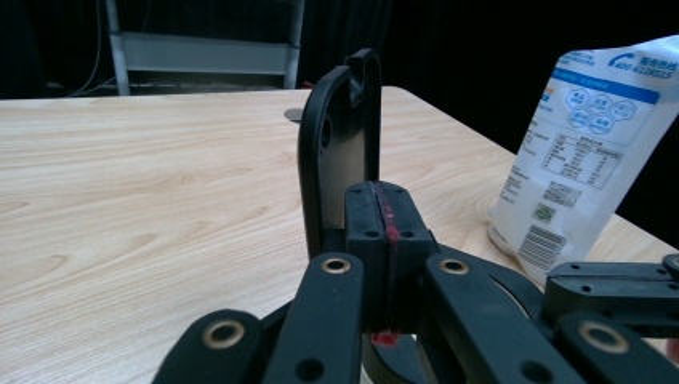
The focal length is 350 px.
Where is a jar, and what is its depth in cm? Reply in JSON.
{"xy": [585, 152], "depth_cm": 23.6}
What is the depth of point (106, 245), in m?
0.23
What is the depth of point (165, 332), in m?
0.19
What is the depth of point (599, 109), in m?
0.23
